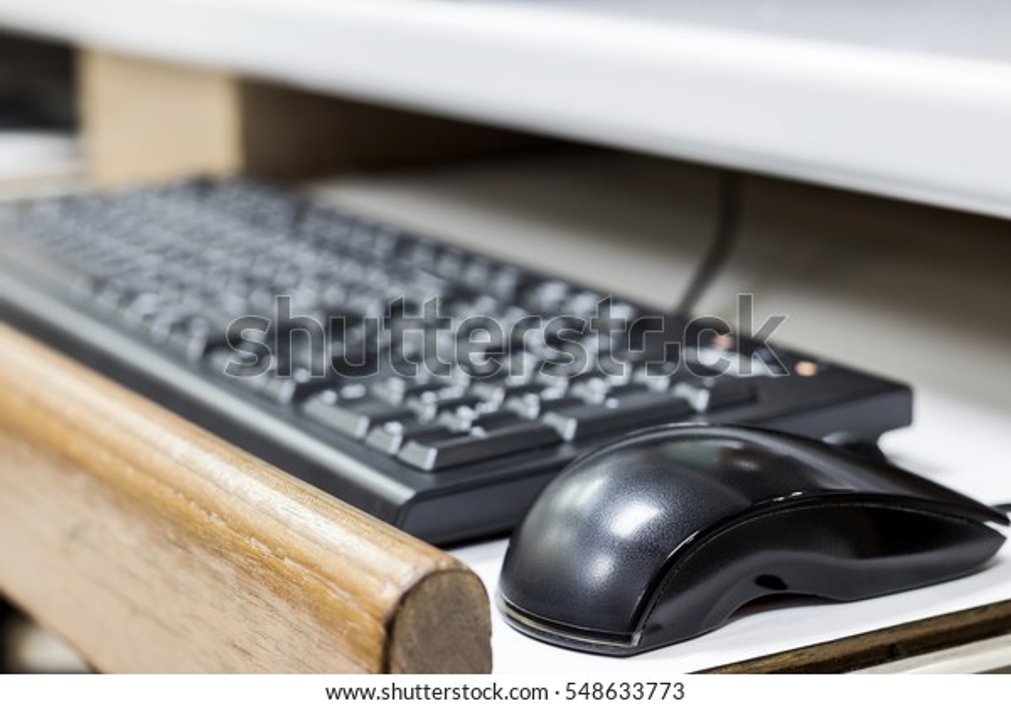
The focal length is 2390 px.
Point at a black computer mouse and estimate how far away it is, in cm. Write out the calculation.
Location: (725, 536)
Edge pixels: (502, 567), (998, 511)
Size in the image = √((998 - 502)² + (567 - 511)²) = 499 px
Real size ≈ 10.3 cm
Depth = focal length × real size / size in the image = 2390 × 10.3 / 499 = 49.3 cm
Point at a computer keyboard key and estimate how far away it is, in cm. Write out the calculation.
Location: (476, 445)
Edge pixels: (400, 457), (555, 432)
Size in the image = √((555 - 400)² + (457 - 432)²) = 157 px
Real size ≈ 3.6 cm
Depth = focal length × real size / size in the image = 2390 × 3.6 / 157 = 54.8 cm
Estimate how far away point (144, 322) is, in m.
0.67
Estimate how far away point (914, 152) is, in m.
0.61
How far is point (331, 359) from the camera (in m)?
0.61
